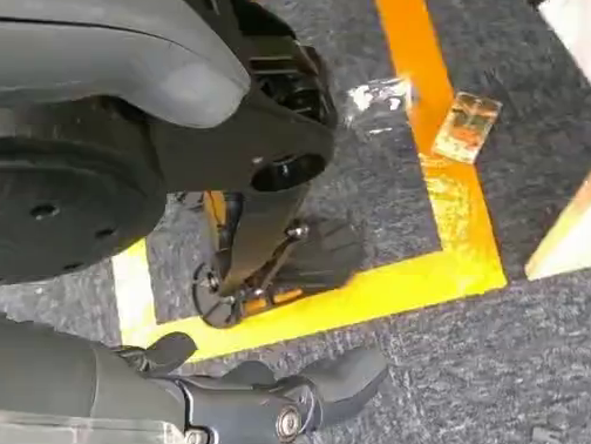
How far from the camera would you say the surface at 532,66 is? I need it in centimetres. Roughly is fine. 67cm
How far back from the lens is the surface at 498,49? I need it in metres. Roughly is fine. 0.69m
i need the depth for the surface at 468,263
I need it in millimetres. 631mm
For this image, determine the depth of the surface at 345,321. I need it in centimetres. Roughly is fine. 65cm
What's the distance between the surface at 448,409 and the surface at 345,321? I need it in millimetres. 156mm
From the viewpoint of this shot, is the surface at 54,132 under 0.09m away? No
